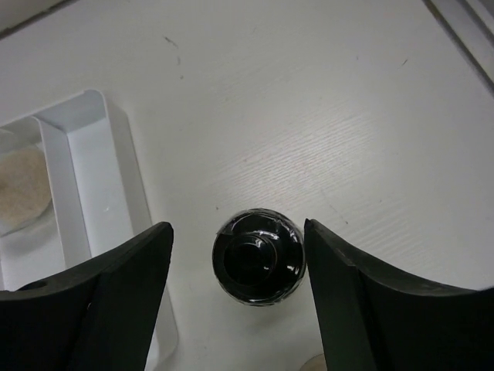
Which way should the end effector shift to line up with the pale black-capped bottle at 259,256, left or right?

right

